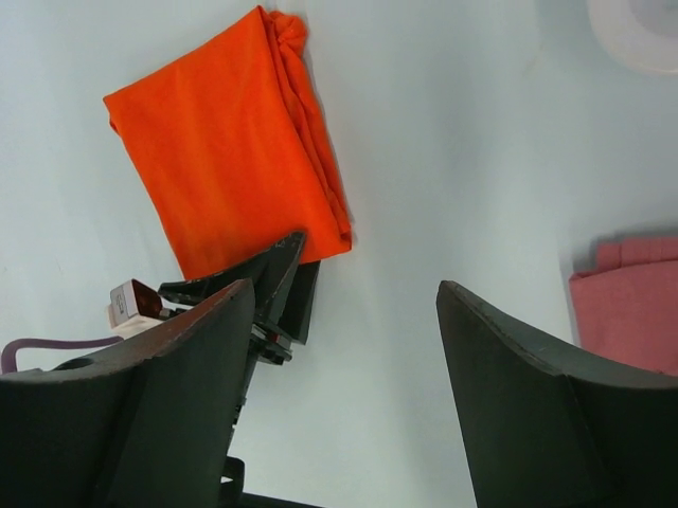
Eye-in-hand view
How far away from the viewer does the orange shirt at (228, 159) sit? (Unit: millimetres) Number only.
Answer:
390
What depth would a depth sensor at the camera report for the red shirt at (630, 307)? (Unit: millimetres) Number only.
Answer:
259
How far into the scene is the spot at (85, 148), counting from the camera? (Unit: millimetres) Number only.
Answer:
493
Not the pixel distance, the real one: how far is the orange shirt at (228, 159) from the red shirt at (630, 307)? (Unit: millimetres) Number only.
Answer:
342
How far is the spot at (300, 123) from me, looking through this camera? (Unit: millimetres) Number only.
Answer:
357
